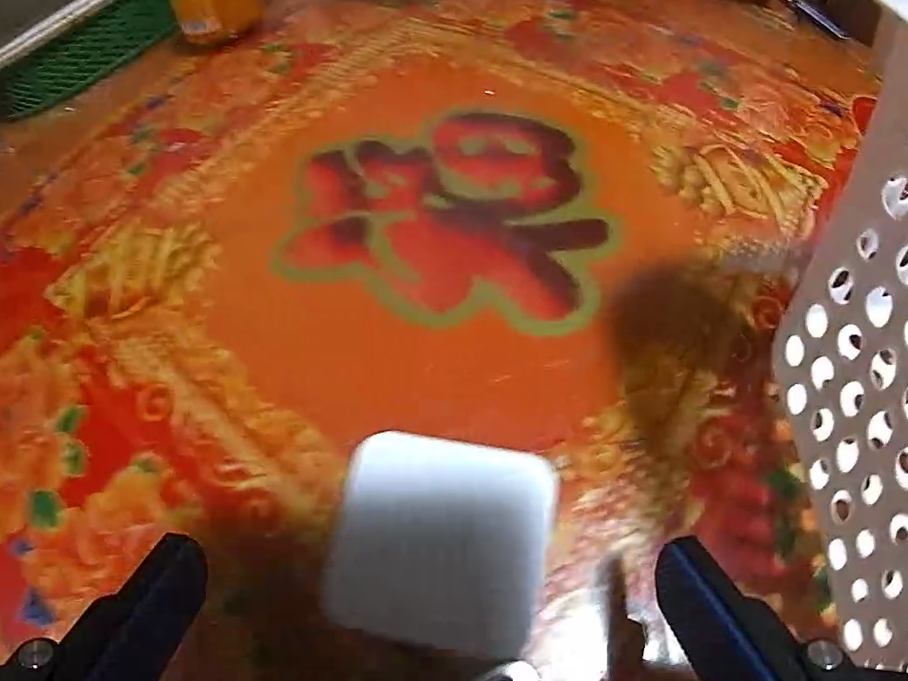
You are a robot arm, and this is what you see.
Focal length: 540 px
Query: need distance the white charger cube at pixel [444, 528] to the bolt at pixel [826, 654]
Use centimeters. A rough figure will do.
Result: 8 cm
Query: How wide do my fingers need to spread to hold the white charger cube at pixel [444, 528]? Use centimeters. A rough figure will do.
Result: 5 cm
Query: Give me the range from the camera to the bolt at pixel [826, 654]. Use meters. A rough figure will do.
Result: 0.06 m
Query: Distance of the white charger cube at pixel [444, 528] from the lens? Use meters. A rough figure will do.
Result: 0.11 m
